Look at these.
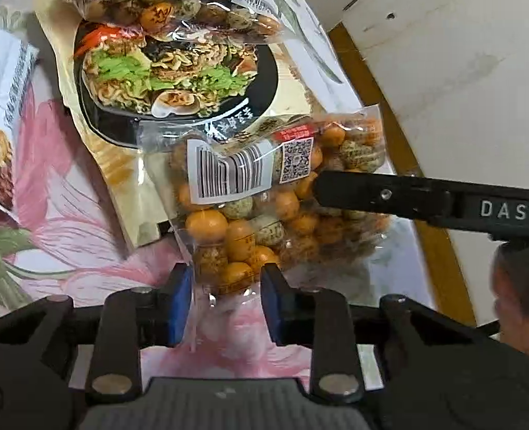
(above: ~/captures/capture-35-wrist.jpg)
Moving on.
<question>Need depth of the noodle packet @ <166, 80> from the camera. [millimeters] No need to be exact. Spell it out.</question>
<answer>one hundred seventy-seven millimetres</answer>
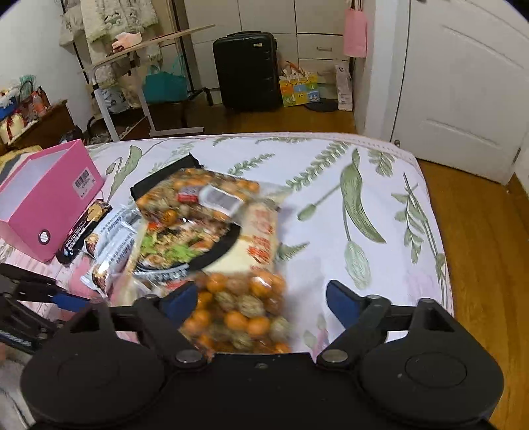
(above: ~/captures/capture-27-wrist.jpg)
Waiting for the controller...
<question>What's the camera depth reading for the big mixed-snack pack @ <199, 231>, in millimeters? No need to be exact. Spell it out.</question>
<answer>two hundred thirty-seven millimetres</answer>
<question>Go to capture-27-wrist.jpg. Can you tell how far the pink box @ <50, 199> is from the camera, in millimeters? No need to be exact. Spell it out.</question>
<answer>two hundred eighty-nine millimetres</answer>
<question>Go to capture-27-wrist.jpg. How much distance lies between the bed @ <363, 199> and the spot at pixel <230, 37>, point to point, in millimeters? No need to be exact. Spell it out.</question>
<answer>one thousand three hundred eighty millimetres</answer>
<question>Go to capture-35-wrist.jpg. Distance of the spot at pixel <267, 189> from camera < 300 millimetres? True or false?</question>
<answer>true</answer>
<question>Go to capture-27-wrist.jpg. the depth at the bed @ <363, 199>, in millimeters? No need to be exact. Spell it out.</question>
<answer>two hundred eighty-seven millimetres</answer>
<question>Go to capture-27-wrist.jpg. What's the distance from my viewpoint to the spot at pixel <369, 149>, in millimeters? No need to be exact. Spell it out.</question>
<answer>three hundred seventy-one millimetres</answer>
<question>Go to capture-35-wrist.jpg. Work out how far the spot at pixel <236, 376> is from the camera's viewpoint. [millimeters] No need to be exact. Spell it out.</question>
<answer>one hundred seventy-four millimetres</answer>
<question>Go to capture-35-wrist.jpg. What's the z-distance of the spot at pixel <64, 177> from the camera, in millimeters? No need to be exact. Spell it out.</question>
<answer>one hundred fifty-eight millimetres</answer>
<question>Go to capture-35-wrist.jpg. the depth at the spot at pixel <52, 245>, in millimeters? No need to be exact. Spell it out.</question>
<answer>one hundred forty-three millimetres</answer>
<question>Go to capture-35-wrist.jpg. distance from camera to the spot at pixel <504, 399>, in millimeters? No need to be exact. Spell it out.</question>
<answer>fifty-four millimetres</answer>
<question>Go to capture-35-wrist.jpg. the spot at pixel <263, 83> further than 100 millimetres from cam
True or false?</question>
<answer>true</answer>
